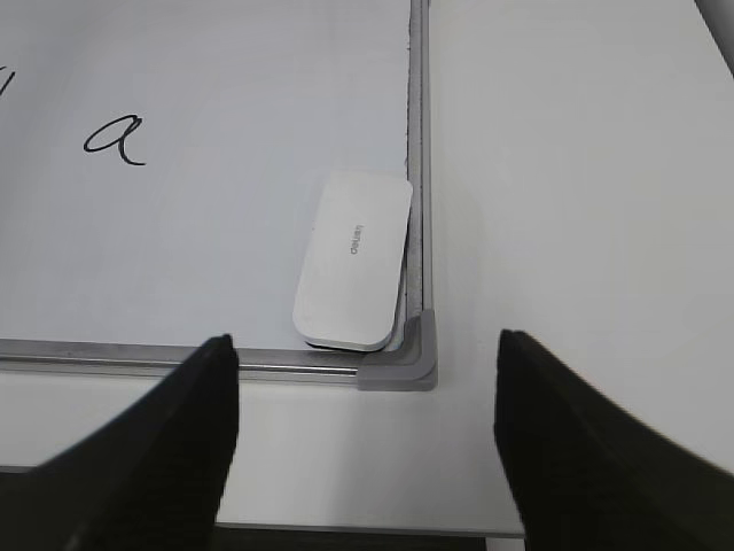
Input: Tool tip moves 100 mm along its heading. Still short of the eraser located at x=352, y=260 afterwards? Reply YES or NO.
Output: YES
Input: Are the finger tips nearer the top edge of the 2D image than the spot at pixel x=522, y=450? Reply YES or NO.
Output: YES
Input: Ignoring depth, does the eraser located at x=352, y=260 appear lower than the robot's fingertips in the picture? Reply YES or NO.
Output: NO
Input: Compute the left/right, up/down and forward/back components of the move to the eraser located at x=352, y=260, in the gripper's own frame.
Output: 3 mm to the left / 81 mm down / 230 mm forward
